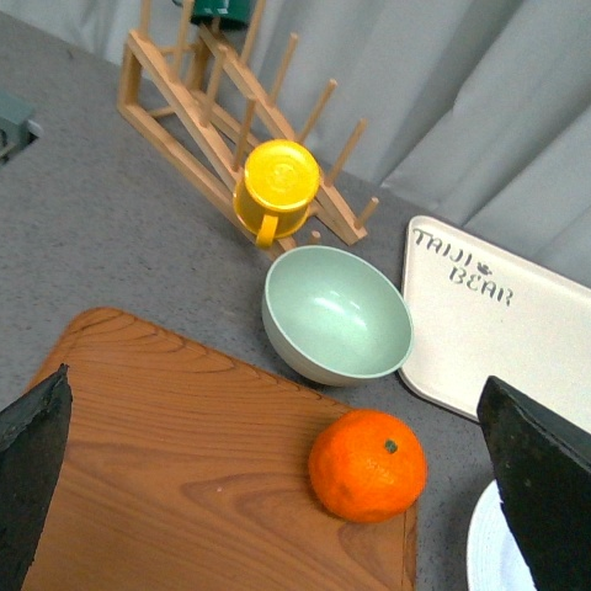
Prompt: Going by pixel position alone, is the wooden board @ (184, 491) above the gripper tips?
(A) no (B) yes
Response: (A) no

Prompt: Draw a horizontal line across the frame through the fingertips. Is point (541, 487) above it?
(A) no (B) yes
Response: (A) no

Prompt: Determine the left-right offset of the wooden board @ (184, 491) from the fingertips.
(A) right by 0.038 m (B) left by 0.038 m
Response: (B) left by 0.038 m

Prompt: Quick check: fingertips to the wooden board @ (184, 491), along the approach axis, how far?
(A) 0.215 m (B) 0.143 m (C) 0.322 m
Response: (B) 0.143 m

